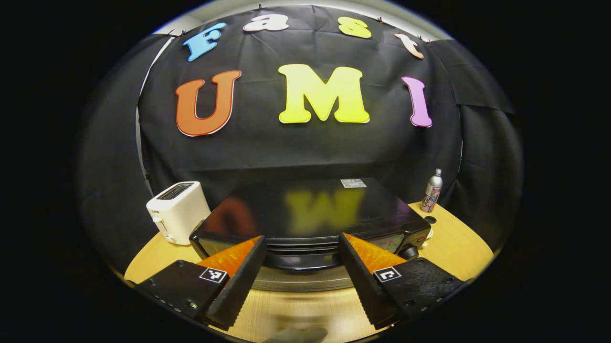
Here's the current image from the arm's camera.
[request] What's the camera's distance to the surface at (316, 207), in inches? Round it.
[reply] 9 inches
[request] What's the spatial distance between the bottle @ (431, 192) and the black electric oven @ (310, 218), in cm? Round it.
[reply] 50 centimetres
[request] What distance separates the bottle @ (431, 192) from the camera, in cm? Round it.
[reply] 40 centimetres
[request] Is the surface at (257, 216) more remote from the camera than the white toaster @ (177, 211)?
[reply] no
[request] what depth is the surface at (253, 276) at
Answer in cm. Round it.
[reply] 9 centimetres
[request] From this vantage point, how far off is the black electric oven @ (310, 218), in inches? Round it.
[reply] 7 inches
